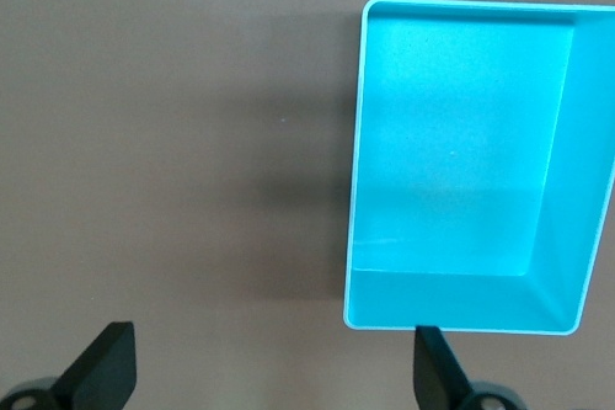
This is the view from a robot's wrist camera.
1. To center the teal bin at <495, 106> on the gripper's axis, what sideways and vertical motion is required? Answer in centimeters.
Move 21.4 centimeters right and 8.1 centimeters up.
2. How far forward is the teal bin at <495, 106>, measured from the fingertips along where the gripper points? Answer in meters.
Around 0.359 meters to go.
